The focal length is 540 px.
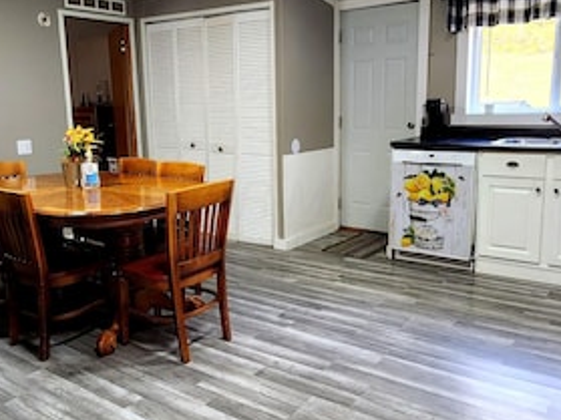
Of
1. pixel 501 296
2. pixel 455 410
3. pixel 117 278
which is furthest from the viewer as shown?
pixel 501 296

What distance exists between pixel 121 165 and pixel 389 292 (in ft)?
6.44

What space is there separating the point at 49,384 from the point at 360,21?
3728 mm

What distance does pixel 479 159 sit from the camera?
364 cm

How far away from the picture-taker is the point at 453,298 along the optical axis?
334 centimetres

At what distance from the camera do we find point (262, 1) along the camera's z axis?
13.4 ft

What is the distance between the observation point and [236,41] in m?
4.28

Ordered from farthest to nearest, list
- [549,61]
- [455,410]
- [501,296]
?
[549,61]
[501,296]
[455,410]

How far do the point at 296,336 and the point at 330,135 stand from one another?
246 cm

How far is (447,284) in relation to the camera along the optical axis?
3594 mm

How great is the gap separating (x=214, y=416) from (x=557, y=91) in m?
3.36

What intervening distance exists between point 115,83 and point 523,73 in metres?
3.46

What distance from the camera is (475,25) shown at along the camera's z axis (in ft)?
13.3

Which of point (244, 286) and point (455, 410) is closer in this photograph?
point (455, 410)

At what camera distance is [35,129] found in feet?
13.6

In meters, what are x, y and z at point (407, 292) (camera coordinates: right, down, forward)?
(0.79, 0.51, 3.45)

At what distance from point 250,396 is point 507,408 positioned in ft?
3.31

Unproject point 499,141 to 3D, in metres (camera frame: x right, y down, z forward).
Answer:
(1.49, -0.47, 3.79)

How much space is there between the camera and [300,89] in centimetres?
438

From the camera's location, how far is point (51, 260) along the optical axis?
9.02ft

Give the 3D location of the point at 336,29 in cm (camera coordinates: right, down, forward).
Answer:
(48, -158, 474)

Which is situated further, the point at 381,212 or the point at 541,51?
the point at 381,212

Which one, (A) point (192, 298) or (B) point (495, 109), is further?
(B) point (495, 109)
